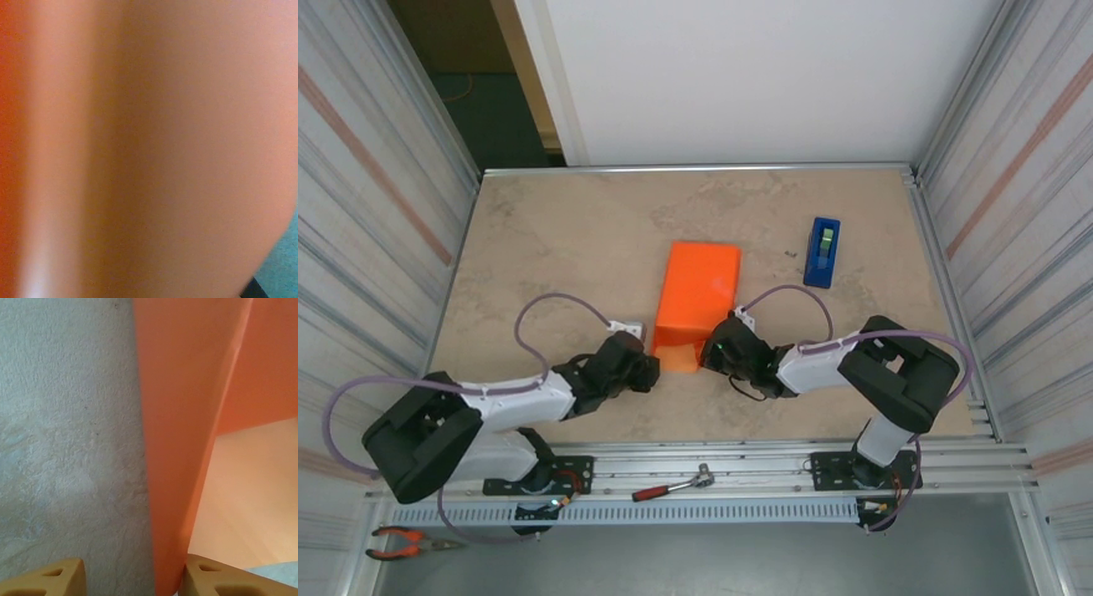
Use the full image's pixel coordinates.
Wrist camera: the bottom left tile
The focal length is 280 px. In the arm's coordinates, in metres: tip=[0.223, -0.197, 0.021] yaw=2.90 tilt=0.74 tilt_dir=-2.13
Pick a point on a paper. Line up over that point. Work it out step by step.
Paper: at (176, 474)
Spot straight below the gripper: (123, 565)
Error right in the image ≈ 0.012 m
Error up in the image ≈ 0.030 m
Image right, in the arm's axes = (cos(yaw), sin(yaw)) = (cos(2.90), sin(2.90)) = (-0.971, 0.239)
Image up, in the arm's axes = (-sin(yaw), cos(yaw)) = (-0.239, -0.971)
Move = error right × image right + error up × image up = 0.012 × (-0.971, 0.239) + 0.030 × (-0.239, -0.971) = (-0.019, -0.026) m
Target = tip + move = (0.223, -0.197) + (-0.019, -0.026) = (0.204, -0.223) m
Distance to move = √((-0.019)² + (-0.026)²) = 0.032 m
Lined up before the move (within 0.02 m)? 0.032 ≥ 0.02, so no
